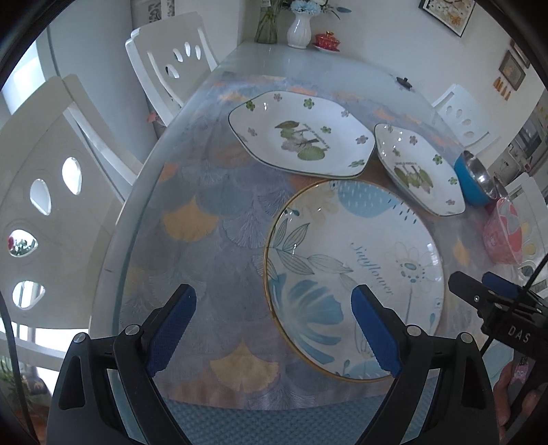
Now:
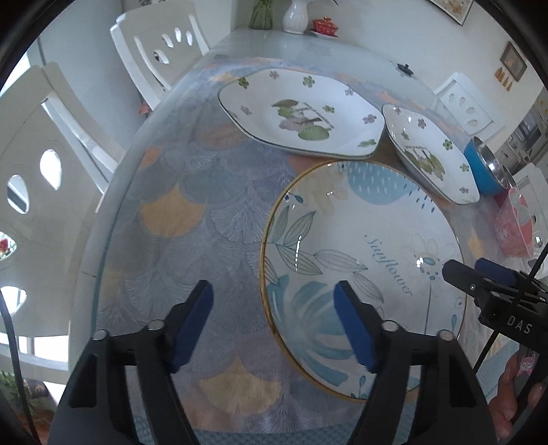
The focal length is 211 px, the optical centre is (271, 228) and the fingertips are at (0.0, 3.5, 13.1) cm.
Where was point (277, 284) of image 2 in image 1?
[277, 280]
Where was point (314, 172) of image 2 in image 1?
[309, 190]
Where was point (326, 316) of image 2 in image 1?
[316, 308]
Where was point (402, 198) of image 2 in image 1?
[387, 211]
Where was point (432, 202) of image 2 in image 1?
[414, 215]
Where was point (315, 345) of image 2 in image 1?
[307, 332]
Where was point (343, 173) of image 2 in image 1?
[334, 191]
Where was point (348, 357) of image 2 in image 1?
[335, 344]
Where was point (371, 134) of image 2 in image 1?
[361, 154]
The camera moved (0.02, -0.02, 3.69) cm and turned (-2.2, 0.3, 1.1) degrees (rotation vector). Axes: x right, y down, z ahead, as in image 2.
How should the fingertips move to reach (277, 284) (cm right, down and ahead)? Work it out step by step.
In image 1: (277, 280)
Lens distortion: small
Without the rotation = (277, 280) rotated by (2.2, -0.3, -1.1) degrees = (277, 271)
Shift in y = 271 − 284 = -13 px
Pixels from centre = 271 − 228 = 43 px
Depth = (focal length × move down − pixels from centre × move ahead) / shift = (211 × (-0.02) − 43 × 3.69) / (-13) = (-4.22 − 158.67) / (-13) = -162.89 / (-13) = 12.5 cm
Right of the camera = (x − centre x) × depth / focal length = (277 − 271) × 12.5 / 211 = 0.4 cm
Down from the camera = (y − centre y) × depth / focal length = (284 − 228) × 12.5 / 211 = 3.3 cm
Offset = (right, down, depth) − fingertips = (0.4, 3.3, 12.5) − (0.0, 3.5, 13.1) = (0.4, -0.2, -0.6) cm
Between the fingers? yes
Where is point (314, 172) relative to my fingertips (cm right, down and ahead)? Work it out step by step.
In image 1: (309, 190)
Lens distortion: small
Without the rotation = (309, 190) rotated by (2.2, -0.3, -1.1) degrees = (307, 181)
Shift in y = 181 − 172 = 9 px, too small to triangulate
Estimated depth ≈ 16.2 cm
Right of the camera ≈ 3.4 cm
Down from the camera ≈ -4.5 cm
Offset = (right, down, depth) − fingertips = (3.4, -4.5, 16.2) − (0.0, 3.5, 13.1) = (3.4, -8.0, 3.1) cm
Between the fingers? no
